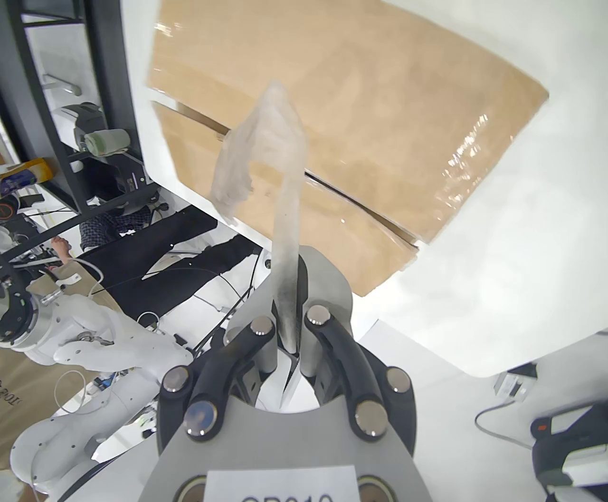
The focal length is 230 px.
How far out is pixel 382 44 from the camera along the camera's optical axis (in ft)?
0.47

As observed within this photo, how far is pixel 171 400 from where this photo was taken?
6.6 cm

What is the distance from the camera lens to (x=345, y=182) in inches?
7.33

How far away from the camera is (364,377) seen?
0.07 meters

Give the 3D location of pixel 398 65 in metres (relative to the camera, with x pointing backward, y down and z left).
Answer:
(-0.146, -0.127, -0.069)

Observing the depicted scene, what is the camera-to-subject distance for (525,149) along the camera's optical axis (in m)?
0.25

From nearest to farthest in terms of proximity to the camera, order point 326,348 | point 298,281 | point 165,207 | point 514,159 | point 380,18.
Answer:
1. point 326,348
2. point 298,281
3. point 380,18
4. point 514,159
5. point 165,207

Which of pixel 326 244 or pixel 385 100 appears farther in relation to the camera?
pixel 326 244

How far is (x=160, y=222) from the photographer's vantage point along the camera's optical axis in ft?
3.16

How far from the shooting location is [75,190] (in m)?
0.59

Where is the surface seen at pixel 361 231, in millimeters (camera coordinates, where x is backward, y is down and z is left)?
(-219, -19, -62)

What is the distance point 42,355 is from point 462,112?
56.6 cm

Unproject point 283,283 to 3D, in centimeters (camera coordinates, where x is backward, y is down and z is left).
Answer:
(-10.0, 1.4, 0.6)

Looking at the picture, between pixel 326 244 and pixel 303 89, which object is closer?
pixel 303 89

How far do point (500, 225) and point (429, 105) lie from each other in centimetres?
26.9

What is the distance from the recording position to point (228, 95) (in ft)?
0.64

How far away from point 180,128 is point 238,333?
249 mm

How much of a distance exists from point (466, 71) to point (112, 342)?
0.59 metres

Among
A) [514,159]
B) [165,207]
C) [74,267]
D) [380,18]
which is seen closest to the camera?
[380,18]

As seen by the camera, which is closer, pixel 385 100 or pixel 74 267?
pixel 385 100

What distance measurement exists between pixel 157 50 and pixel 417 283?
19.88 inches

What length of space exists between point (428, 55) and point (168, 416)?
0.23 meters

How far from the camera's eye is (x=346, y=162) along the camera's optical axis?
0.18m
